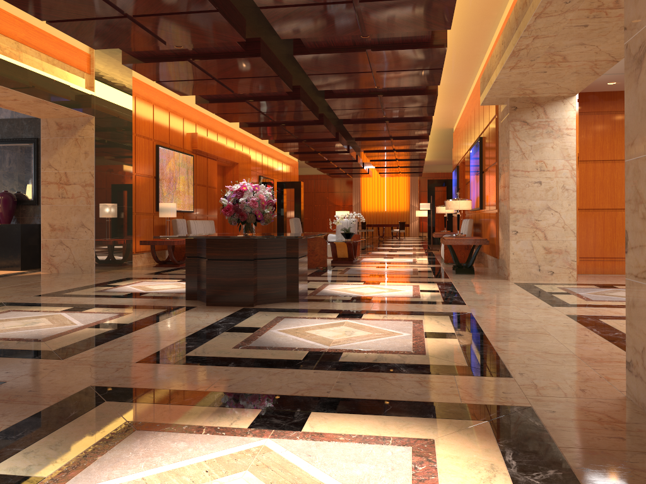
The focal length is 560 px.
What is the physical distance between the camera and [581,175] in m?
9.23

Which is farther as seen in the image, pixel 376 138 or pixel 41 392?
pixel 376 138

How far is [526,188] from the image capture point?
831 cm

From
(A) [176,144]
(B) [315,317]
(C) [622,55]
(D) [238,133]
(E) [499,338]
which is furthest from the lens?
(D) [238,133]

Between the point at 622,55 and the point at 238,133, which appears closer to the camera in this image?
the point at 622,55

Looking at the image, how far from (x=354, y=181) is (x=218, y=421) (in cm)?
3101

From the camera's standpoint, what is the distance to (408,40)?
7.68 meters

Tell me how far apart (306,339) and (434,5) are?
13.3ft

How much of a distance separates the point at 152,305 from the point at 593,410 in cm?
453

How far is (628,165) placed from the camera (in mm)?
2797

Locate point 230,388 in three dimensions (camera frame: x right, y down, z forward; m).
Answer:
(-0.49, 0.90, 2.98)

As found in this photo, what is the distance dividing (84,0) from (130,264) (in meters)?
6.02

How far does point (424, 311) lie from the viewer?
5509mm

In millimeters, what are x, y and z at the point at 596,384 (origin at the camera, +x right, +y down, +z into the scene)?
(1483, 896, 3032)

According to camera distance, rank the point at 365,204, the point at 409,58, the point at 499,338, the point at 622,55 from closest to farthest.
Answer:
1. the point at 499,338
2. the point at 622,55
3. the point at 409,58
4. the point at 365,204

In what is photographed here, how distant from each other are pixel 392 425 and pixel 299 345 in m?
1.67

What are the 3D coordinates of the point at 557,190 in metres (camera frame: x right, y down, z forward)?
(3.46, -0.44, 8.24)

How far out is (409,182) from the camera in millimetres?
32878

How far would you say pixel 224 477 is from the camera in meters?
1.95

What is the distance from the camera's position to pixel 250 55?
26.7 ft

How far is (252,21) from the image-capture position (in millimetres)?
9100

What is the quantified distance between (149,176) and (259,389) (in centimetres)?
976

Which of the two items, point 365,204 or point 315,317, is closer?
point 315,317
